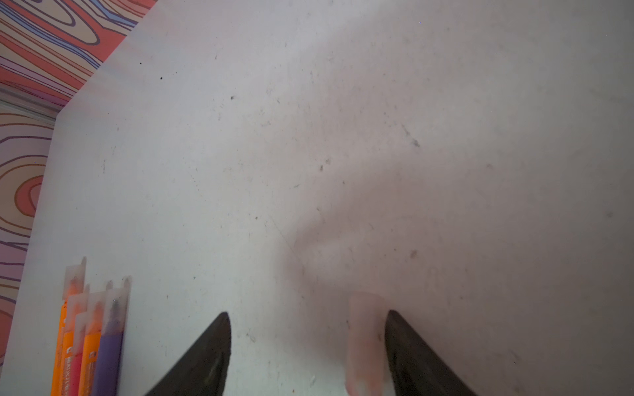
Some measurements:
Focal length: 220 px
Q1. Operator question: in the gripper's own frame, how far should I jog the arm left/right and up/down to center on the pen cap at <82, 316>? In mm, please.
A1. 234 to the left; 126 down

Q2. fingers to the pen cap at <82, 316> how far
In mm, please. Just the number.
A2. 283

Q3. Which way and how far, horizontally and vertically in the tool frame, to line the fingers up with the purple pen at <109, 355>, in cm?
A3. 17.0 to the left; 11.7 down

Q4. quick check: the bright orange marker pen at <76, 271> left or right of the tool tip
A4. left

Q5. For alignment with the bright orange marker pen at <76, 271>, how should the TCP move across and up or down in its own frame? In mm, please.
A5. 271 to the left; 107 down

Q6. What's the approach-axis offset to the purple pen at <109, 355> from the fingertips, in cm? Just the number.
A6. 5.5

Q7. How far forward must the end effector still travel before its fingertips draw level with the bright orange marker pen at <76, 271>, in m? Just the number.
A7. 0.141

